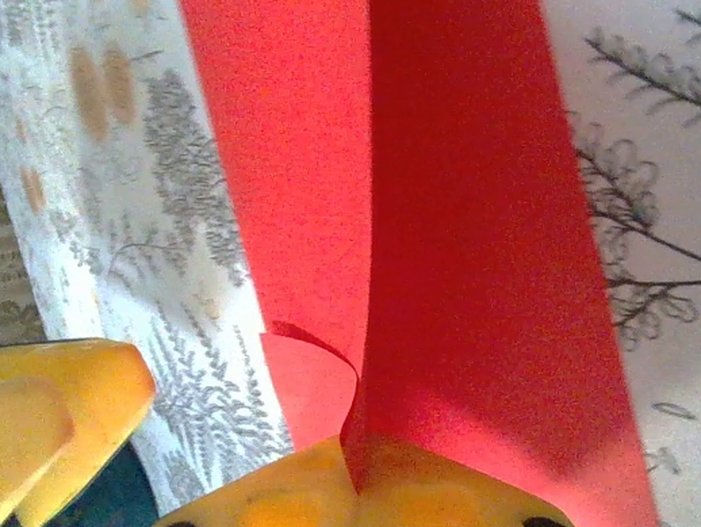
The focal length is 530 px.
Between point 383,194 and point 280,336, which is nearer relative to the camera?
point 383,194

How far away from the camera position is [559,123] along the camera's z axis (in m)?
0.07

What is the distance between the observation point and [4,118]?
0.39 m

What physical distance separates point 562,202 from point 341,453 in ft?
0.16

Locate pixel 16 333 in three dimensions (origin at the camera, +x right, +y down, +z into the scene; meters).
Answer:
(-0.377, 0.080, 0.593)

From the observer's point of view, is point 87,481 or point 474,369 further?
point 87,481

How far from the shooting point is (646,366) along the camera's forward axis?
0.236 ft

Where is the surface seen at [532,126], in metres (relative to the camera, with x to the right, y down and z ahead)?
(0.026, -0.019, 0.074)

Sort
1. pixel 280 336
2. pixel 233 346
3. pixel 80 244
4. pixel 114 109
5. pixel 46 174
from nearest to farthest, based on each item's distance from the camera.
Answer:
pixel 280 336 < pixel 233 346 < pixel 114 109 < pixel 80 244 < pixel 46 174

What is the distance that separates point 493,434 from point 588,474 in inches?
0.70

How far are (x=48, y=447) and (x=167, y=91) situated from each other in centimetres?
10.8

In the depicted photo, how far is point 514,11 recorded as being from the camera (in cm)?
7.1

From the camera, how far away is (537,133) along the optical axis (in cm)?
7.4

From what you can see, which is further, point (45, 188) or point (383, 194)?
point (45, 188)

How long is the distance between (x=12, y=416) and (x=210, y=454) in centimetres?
13.9

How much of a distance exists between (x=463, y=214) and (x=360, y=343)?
0.04m

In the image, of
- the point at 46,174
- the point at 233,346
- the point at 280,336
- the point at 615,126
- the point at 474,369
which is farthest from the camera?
the point at 46,174

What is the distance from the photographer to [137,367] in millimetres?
148

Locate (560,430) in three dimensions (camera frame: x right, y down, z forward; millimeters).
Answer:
(34, 27, 85)

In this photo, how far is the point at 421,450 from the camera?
3.21 inches

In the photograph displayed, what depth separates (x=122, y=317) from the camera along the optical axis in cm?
28.3

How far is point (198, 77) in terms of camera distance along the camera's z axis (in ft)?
0.48

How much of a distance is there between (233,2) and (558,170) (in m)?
0.09
